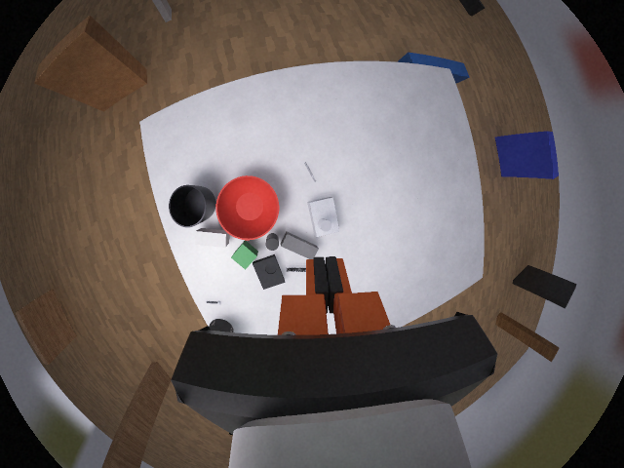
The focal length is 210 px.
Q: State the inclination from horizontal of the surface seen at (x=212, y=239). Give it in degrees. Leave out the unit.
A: 0
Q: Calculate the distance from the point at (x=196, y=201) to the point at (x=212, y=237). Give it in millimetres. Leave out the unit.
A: 92
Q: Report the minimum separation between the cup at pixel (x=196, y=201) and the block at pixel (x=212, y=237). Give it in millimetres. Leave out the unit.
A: 14
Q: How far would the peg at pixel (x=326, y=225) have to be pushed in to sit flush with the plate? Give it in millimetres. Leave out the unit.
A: 29
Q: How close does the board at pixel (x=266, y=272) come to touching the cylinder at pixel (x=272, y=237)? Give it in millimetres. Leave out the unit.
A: 22
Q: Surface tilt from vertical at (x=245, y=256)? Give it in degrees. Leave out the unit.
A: 90
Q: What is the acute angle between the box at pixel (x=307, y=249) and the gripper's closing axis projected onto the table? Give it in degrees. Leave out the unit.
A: 28
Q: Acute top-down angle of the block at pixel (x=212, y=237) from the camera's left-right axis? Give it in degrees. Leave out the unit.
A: 7
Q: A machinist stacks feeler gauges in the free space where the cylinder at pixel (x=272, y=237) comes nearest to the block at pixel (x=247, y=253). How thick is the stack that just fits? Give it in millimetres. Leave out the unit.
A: 29
